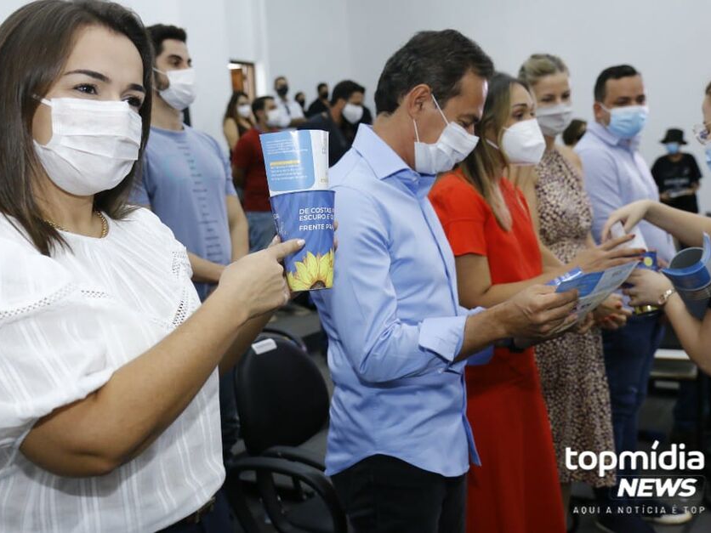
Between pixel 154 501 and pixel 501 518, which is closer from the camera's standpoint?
pixel 154 501

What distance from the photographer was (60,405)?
0.81 m

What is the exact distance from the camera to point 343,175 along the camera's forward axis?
157 cm

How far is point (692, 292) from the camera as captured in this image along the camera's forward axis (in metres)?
1.72

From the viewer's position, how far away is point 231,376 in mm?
2751

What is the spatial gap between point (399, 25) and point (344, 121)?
13.1 ft

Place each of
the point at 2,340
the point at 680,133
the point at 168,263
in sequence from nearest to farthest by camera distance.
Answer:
the point at 2,340 → the point at 168,263 → the point at 680,133

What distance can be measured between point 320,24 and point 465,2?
2.32m

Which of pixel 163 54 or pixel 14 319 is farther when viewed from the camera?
pixel 163 54

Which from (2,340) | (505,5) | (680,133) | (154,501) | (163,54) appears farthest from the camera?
(505,5)

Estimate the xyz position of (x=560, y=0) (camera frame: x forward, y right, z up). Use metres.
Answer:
(9.37, 2.88, 3.73)

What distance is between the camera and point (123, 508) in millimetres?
971

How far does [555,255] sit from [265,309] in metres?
1.83

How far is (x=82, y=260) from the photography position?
100 cm

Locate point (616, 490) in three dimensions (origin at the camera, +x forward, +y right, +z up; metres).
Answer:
(2.97, 1.16, -0.99)

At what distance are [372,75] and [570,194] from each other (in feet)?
29.8

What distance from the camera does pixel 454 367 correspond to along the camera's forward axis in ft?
5.06

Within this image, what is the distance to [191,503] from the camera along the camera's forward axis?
1.04 m

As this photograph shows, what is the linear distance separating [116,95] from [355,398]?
857 mm

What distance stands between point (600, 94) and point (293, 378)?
213 centimetres

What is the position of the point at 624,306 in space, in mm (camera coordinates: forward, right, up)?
(2544, 1023, -152)

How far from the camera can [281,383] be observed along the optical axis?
7.79 ft
